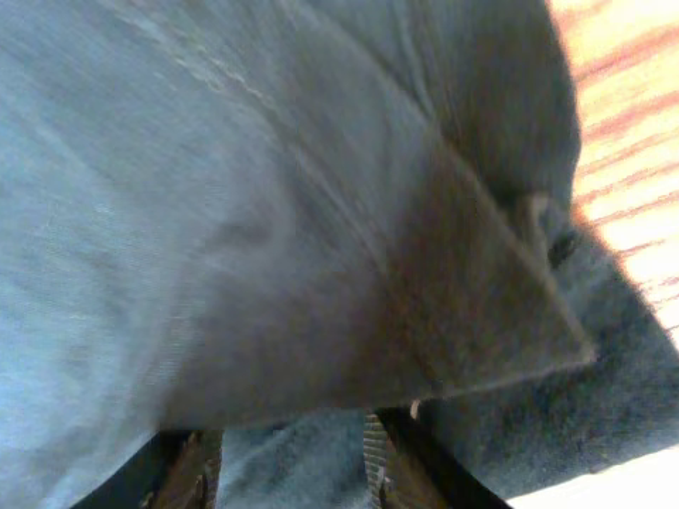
(1) How much distance separates the camera from the point at (62, 188)?
Solution: ~9.2 centimeters.
(2) How far off is the point at (450, 280) from the point at (255, 122)?
Solution: ~4.6 centimeters.
(3) Tell me how far into the scene the point at (536, 465) sits, measured from the camera.
Solution: ~9.8 centimeters.
(4) If I'm looking through this camera, how far away is the point at (450, 280)?
Solution: ~8.8 centimeters.
(5) Distance of the point at (153, 102) from the lens?
Solution: ~8.3 centimeters.
(6) How far back from the lens is the point at (255, 122)?
Solution: ~8.2 centimeters.
